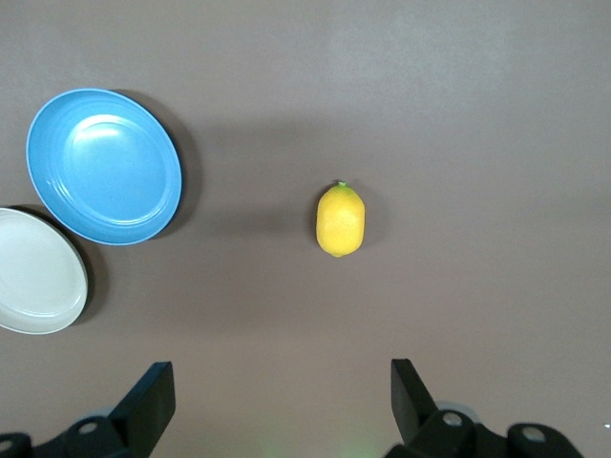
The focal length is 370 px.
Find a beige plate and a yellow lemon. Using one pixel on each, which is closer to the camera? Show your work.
Beige plate: pixel (37, 271), depth ≈ 53.0 cm
Yellow lemon: pixel (341, 220), depth ≈ 42.6 cm
Compare the depths: 42.6 < 53.0
Closer: yellow lemon
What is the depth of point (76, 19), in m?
0.425
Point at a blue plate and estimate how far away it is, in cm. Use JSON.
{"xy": [102, 163], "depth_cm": 47.5}
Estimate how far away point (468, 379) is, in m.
0.557
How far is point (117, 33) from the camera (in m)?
0.427
